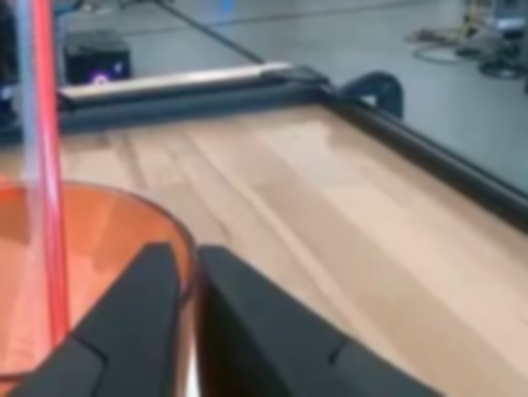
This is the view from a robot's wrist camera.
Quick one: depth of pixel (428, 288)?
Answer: 475 mm
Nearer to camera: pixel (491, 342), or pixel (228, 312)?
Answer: pixel (228, 312)
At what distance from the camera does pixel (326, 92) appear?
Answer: 837 mm
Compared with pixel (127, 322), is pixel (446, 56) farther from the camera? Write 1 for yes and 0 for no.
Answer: 1
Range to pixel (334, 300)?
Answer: 461 mm
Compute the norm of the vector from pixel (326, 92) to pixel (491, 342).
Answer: 463 mm
